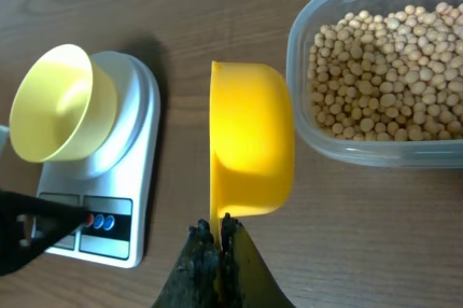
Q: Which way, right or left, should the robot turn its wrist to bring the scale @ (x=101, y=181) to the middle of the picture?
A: left
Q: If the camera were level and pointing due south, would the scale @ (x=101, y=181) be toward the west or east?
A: east
